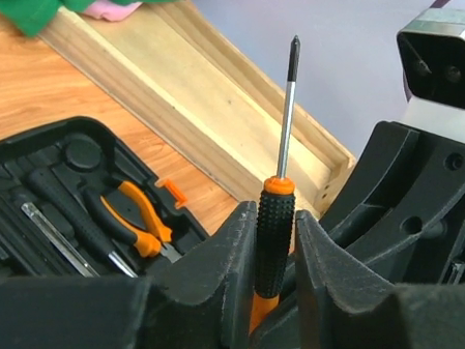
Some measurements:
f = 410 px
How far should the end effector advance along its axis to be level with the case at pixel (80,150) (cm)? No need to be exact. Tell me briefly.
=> Around 19 cm forward.
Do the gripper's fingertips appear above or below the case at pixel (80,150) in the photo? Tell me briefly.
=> The gripper's fingertips appear below the case at pixel (80,150) in the photo.
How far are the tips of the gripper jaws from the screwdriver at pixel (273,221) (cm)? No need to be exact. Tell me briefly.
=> The screwdriver at pixel (273,221) is 1 cm away.
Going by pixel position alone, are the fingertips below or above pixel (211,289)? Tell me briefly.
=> The fingertips appear above pixel (211,289) in the shot.
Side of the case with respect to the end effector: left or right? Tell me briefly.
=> Confirmed: left.
